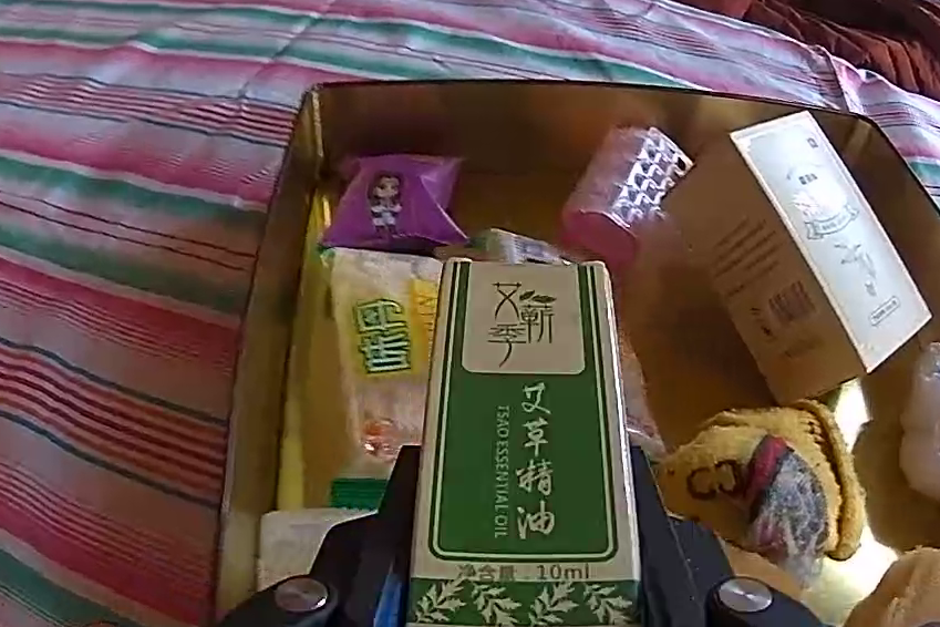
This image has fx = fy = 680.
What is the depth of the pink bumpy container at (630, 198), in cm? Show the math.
Real size ≈ 3.4 cm
Opposite edges: (585, 172), (654, 215)
Apparent size = sqrt((654 - 585)^2 + (215 - 172)^2) = 81 px
Depth = focal length * real size / apparent size = 680 * 3.4 / 81 = 28.5 cm
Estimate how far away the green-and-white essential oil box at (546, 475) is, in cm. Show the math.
Real size ≈ 3.0 cm
Opposite edges: (420, 468), (632, 480)
Apparent size = sqrt((632 - 420)^2 + (480 - 468)^2) = 212 px
Depth = focal length * real size / apparent size = 680 * 3.0 / 212 = 9.6 cm
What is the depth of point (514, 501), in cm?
9.0
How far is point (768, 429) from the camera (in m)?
0.187
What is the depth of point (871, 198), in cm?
30.3
